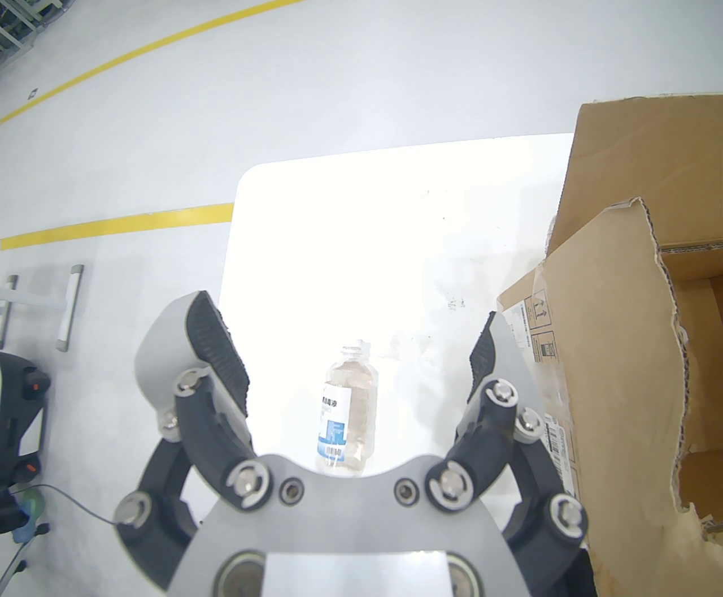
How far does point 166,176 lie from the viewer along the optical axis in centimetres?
143.4

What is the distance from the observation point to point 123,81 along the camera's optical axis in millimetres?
1713

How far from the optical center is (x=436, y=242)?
42.7cm

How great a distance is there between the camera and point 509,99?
1.103 meters

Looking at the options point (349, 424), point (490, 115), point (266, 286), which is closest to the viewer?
point (349, 424)

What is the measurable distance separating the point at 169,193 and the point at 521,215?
165.4cm

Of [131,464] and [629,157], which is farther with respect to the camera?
[131,464]

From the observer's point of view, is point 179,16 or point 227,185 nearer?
point 227,185

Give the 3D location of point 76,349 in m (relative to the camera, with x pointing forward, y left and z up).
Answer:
(1.334, 1.454, -0.254)

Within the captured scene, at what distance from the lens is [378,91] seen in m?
1.245

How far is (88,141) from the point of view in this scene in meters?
1.673

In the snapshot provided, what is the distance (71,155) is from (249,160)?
149.7 centimetres

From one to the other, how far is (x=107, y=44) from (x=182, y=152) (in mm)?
1671

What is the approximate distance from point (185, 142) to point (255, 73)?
0.543m

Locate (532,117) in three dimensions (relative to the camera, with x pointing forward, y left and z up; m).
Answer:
(1.066, -0.748, 0.763)

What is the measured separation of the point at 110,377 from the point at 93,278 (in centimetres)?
57.6

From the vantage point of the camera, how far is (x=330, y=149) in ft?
4.060

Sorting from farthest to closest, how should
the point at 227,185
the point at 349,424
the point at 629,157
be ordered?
the point at 227,185 → the point at 349,424 → the point at 629,157

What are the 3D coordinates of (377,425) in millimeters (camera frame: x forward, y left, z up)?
(393, -37, -182)

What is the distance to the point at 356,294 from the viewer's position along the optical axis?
438 millimetres

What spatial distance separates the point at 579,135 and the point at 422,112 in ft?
4.082

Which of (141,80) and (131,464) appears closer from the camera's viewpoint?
(131,464)

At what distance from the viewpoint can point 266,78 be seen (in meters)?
1.412
